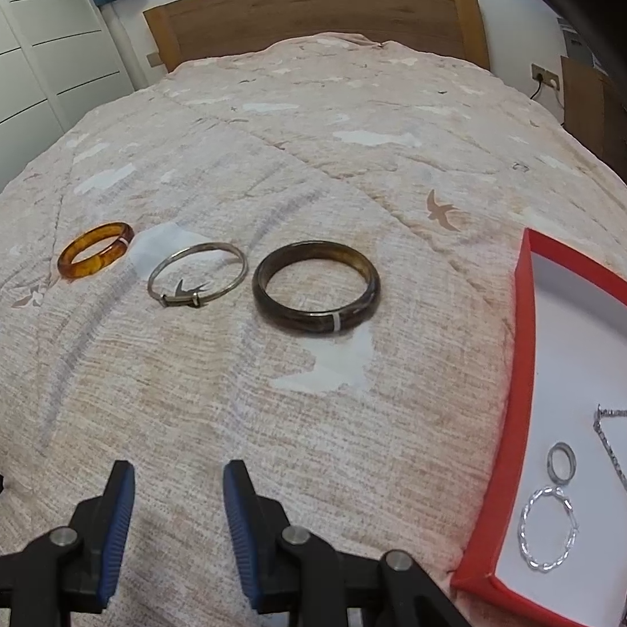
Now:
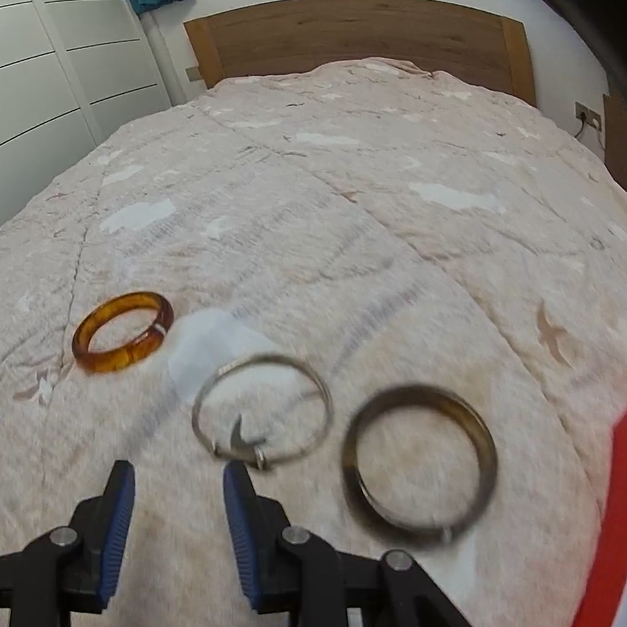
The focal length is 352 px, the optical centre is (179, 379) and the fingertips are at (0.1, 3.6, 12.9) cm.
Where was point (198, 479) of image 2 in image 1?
[152, 318]
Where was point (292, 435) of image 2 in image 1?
[218, 283]
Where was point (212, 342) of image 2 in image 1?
[161, 241]
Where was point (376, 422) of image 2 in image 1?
[281, 270]
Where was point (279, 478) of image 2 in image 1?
[208, 306]
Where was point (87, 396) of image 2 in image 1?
[71, 291]
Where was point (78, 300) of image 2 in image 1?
[60, 240]
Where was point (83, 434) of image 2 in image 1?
[69, 311]
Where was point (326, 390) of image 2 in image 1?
[244, 257]
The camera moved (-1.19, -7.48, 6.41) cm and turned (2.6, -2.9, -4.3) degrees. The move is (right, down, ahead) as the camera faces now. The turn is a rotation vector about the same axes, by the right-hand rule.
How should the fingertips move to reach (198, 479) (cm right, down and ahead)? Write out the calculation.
Match in image 1: (152, 318)
Lens distortion: small
Corrected for the turn = (152, 318) rotated by (-2.6, 2.9, 4.3) degrees = (174, 333)
Disparity in y = 333 - 479 = -146 px
Pixels from centre = 333 - 379 = -46 px
Depth = (focal length * move down - pixels from centre * move ahead) / disparity = (352 * (-7.48) - (-46) * 6.41) / (-146) = (-2632.96 - (-294.86)) / (-146) = -2338.1 / (-146) = 16.0 cm
Right of the camera ~ 0.9 cm
Down from the camera ~ 4.7 cm
From the fingertips = (right, down, depth) - fingertips = (0.9, 4.7, 16.0) - (0.1, 3.6, 12.9) = (0.8, 1.1, 3.1) cm
Between the fingers? no
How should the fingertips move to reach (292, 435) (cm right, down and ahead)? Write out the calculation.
Match in image 1: (218, 283)
Lens distortion: small
Corrected for the turn = (218, 283) rotated by (-2.6, 2.9, 4.3) degrees = (242, 303)
Disparity in y = 303 - 435 = -132 px
Pixels from centre = 303 - 379 = -76 px
Depth = (focal length * move down - pixels from centre * move ahead) / disparity = (352 * (-7.48) - (-76) * 6.41) / (-132) = (-2632.96 - (-487.16)) / (-132) = -2145.8 / (-132) = 16.3 cm
Right of the camera ~ 5.5 cm
Down from the camera ~ 2.7 cm
From the fingertips = (right, down, depth) - fingertips = (5.5, 2.7, 16.3) - (0.1, 3.6, 12.9) = (5.4, -0.9, 3.4) cm
Between the fingers? no
